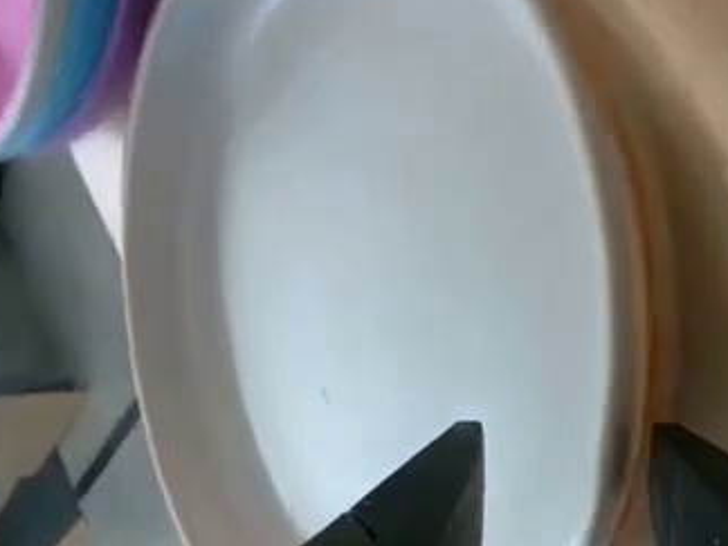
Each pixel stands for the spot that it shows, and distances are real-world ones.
As the crow flies, point (277, 241) to point (288, 533) is 4 inches.
Measured from the camera, point (288, 533) is 9 inches away.
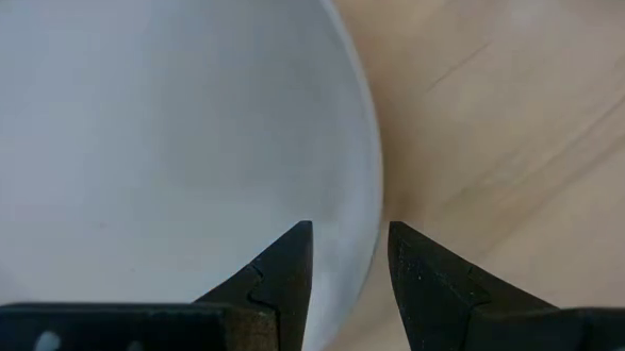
As the crow flies, point (122, 70) to point (495, 182) is 5 inches.
Measured from the camera, point (463, 196) is 4 inches away.
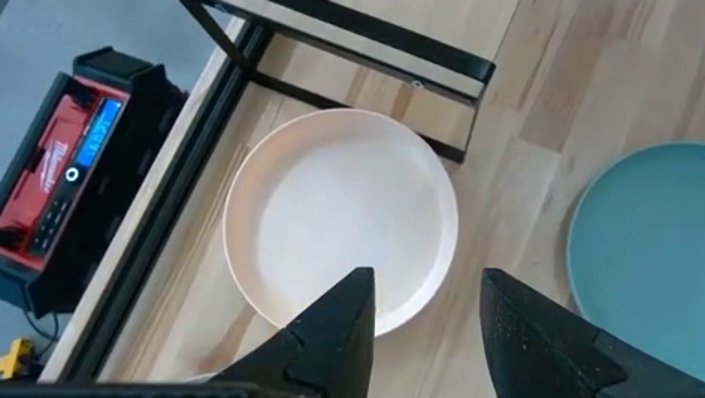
As the crow flies, point (296, 141) to point (244, 80) is 3 inches.
Measured from the camera, point (701, 177) is 14 inches away.
